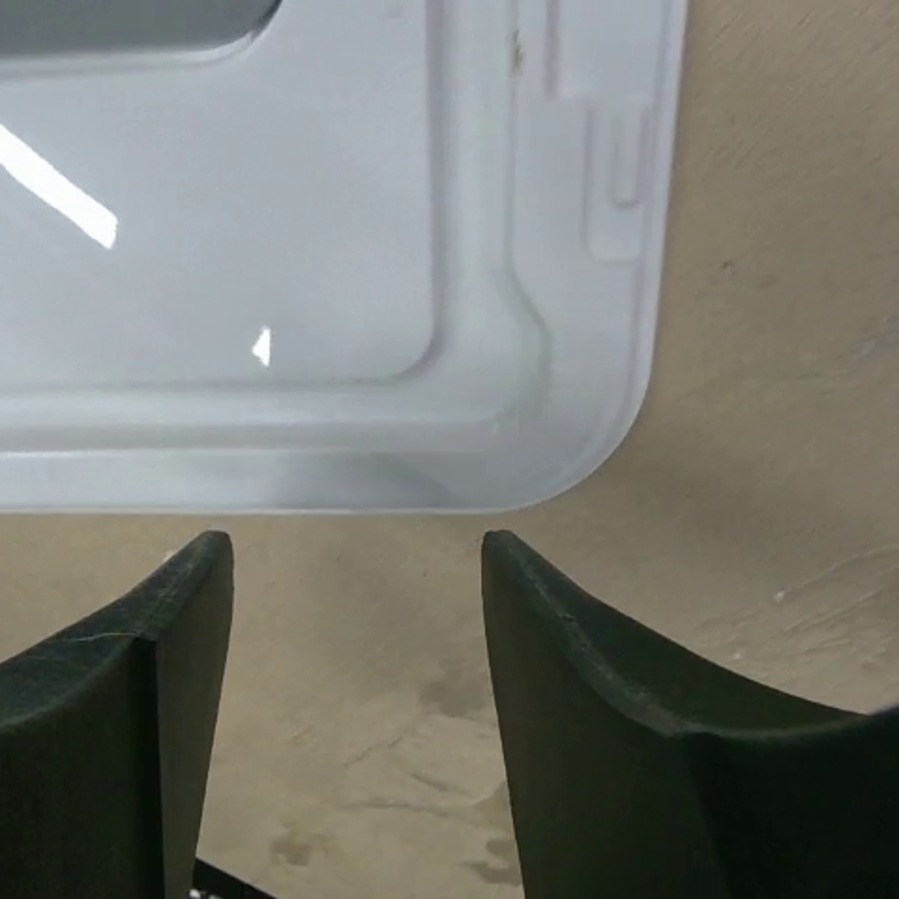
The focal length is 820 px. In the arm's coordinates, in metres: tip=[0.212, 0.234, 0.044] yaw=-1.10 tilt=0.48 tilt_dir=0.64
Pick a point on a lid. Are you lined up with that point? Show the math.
Lid: at (132, 253)
Spot straight below the gripper: (372, 463)
Gap right in the picture ~ -0.049 m
Gap up in the picture ~ 0.046 m
Picture right, in the arm's axes = (cos(yaw), sin(yaw)) = (cos(-1.10), sin(-1.10)) = (0.454, -0.891)
Picture up, in the arm's axes = (-sin(yaw), cos(yaw)) = (0.891, 0.454)
Move = gap right * picture right + gap up * picture up = -0.049 * (0.454, -0.891) + 0.046 * (0.891, 0.454) = (0.019, 0.065) m
New position = tip + move = (0.212, 0.234) + (0.019, 0.065) = (0.231, 0.299) m
Length of the move = sqrt(0.019**2 + 0.065**2) = 0.068 m
Lined up (within 0.02 m)? 0.068 >= 0.02, so no
